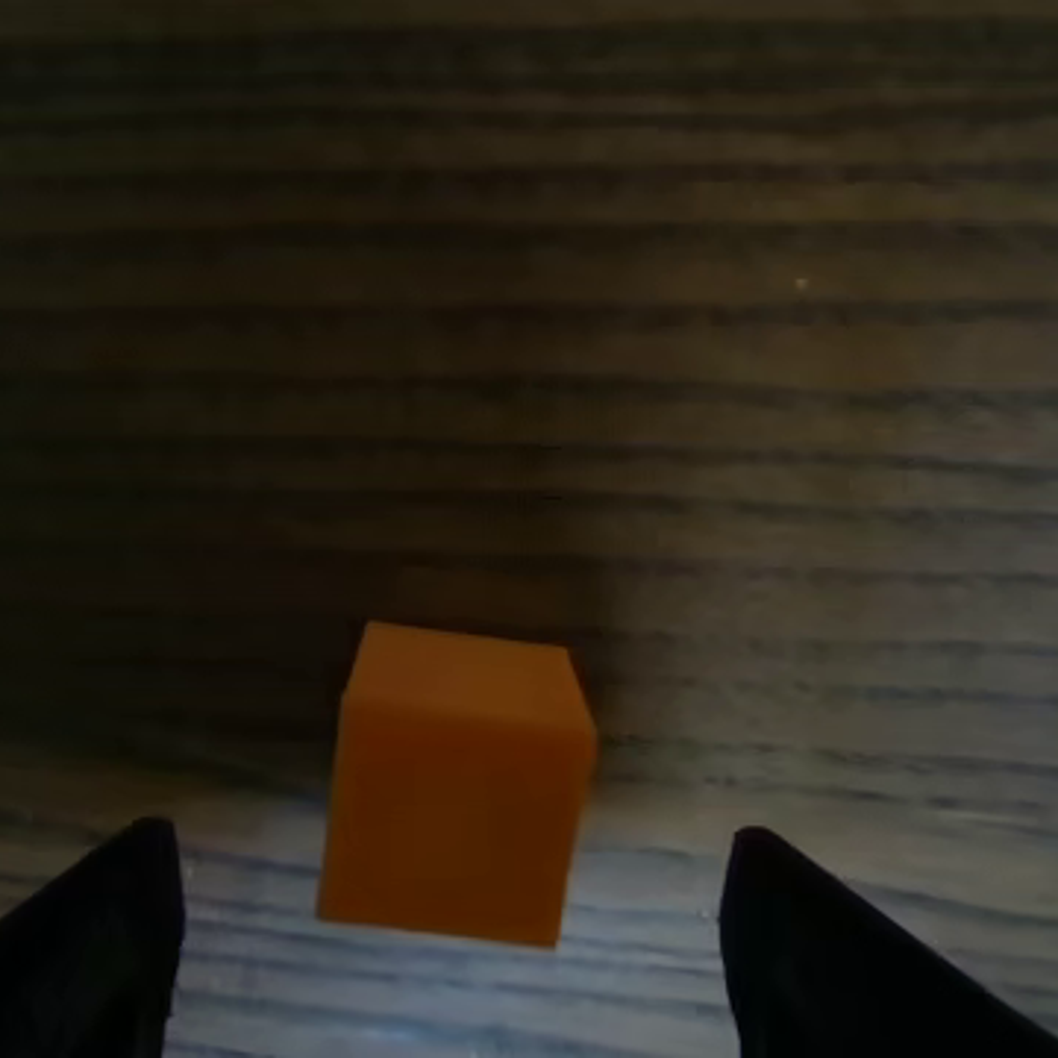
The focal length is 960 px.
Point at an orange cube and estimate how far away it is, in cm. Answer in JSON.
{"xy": [465, 730], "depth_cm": 9.5}
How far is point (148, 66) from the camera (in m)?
0.11
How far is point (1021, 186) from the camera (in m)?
0.11
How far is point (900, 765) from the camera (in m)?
0.13
